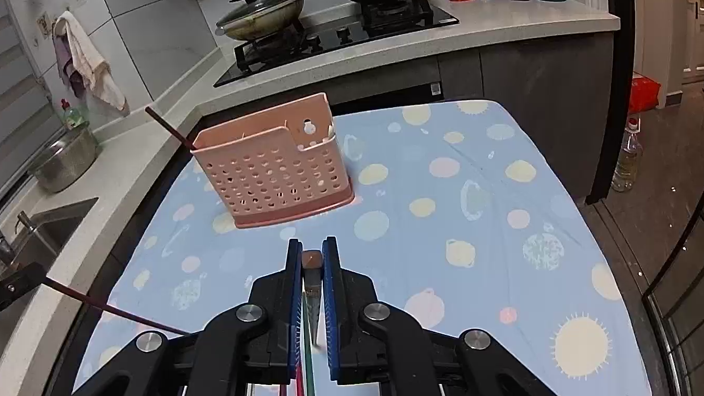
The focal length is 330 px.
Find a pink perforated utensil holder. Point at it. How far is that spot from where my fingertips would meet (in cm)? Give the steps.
Where the fingertips would meet: pixel (316, 259), depth ~ 12.9 cm
Pink perforated utensil holder: pixel (274, 166), depth ~ 40.5 cm
Ahead = object depth - fingertip depth = 40.5 - 12.9 = 27.6 cm
Right of the fingertips ~ -4.9 cm
Down from the fingertips ~ -4.1 cm
Total distance = sqrt(ahead**2 + right**2 + down**2) = sqrt(27.6**2 + (-4.9)**2 + (-4.1)**2) = 28.3 cm
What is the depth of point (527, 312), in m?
0.238
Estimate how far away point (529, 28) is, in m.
0.638
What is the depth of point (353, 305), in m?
0.085
